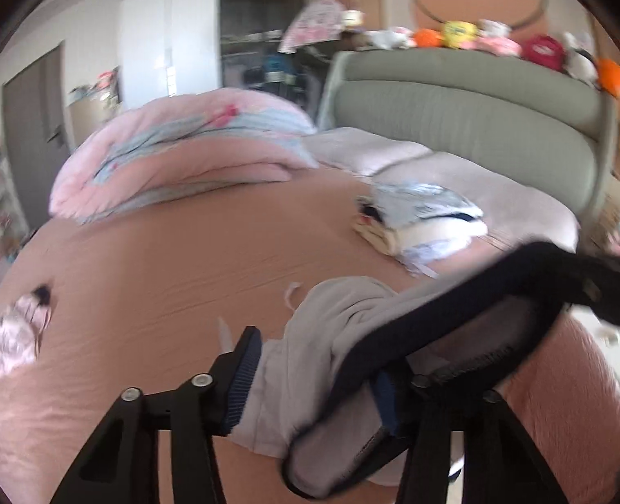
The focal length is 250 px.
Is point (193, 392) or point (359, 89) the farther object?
point (359, 89)

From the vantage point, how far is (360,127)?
4.113ft

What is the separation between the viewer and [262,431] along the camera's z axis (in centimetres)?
19.5

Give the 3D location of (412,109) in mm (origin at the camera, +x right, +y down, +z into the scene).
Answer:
(461, -654, 944)

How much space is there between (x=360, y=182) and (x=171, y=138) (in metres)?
0.618

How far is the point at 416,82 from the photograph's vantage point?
3.007ft

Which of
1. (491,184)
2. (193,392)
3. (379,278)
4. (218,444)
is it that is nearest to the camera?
(193,392)

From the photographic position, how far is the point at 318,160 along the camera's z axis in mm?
1021

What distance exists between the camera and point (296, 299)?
37.0 centimetres

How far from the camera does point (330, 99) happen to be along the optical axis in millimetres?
1407

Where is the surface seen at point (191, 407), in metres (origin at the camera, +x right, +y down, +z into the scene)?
(-0.036, 0.046, 0.058)

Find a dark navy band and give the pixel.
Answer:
(372, 348)

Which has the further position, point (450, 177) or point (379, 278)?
point (450, 177)

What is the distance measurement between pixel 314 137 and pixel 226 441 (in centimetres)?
127.3

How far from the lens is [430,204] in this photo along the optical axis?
39.9 centimetres

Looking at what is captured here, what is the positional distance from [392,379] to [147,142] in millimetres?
834

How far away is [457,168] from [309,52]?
1.927 metres

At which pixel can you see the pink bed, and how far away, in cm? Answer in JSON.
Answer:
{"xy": [171, 273], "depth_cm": 42.6}

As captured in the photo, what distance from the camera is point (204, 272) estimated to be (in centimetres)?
42.6
